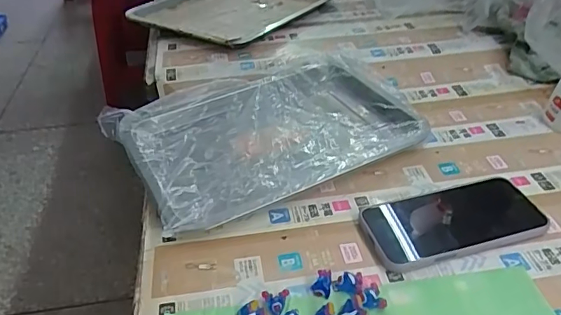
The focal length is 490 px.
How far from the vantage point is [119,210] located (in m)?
1.623

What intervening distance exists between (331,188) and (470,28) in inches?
17.24

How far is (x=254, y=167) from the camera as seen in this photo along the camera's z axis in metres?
0.498

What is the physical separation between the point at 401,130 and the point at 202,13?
505 millimetres

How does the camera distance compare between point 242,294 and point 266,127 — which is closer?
point 242,294

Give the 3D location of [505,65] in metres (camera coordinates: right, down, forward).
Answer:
(0.325, -0.134, 0.707)

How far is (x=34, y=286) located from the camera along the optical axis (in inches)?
54.51

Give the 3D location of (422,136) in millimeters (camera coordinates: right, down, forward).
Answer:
(157, -24, 540)

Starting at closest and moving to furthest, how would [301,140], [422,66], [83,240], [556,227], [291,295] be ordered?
[291,295] → [556,227] → [301,140] → [422,66] → [83,240]

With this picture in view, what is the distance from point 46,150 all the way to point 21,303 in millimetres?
904

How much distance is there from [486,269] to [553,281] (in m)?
0.052

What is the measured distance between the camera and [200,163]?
53.0cm

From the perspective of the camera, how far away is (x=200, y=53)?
731mm

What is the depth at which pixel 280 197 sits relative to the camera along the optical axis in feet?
1.545

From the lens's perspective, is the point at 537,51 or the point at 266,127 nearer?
the point at 266,127

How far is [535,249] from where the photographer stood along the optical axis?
435 mm

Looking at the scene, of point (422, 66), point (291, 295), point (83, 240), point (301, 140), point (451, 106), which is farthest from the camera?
point (83, 240)

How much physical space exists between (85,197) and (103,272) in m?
0.390

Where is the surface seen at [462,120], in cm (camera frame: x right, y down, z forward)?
(22.6, -4.5, 60.8)

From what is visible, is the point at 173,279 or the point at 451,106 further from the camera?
the point at 451,106

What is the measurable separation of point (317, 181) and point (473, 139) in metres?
0.215

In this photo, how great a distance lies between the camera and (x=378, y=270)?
0.418 metres

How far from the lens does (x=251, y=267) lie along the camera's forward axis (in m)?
0.423
